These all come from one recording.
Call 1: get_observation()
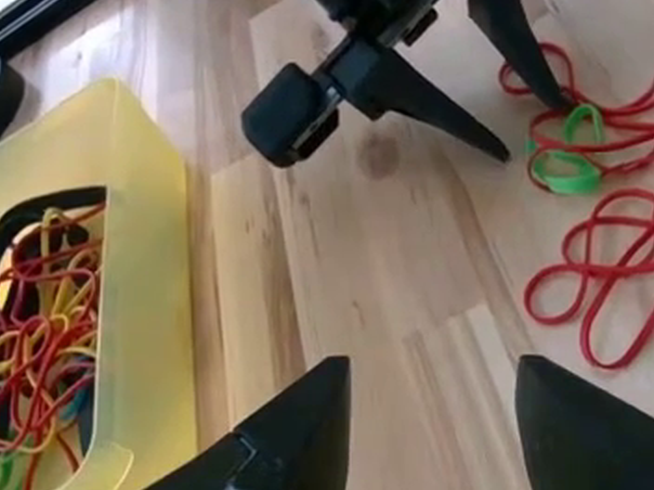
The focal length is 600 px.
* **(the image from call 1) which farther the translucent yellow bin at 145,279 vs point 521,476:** the translucent yellow bin at 145,279
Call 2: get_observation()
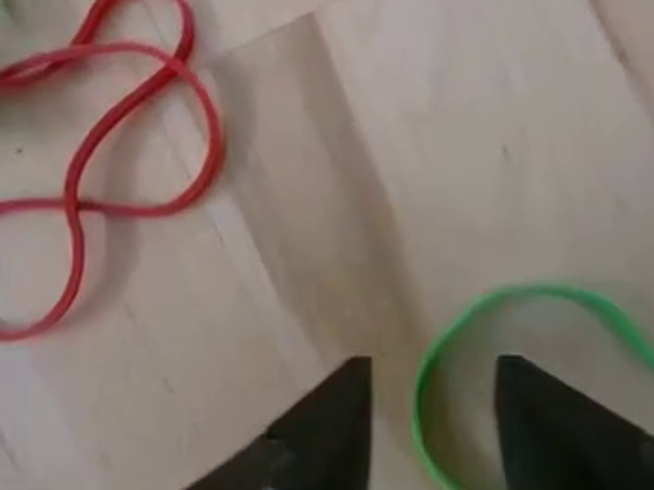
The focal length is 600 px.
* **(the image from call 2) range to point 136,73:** 4.9 in
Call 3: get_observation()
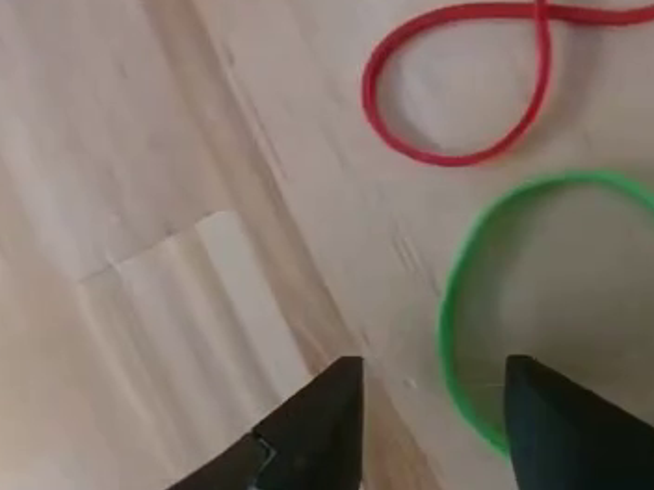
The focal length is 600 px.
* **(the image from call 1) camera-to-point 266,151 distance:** 10.5 in
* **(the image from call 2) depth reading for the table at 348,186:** 4.6 in
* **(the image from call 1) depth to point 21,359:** 13.1 in
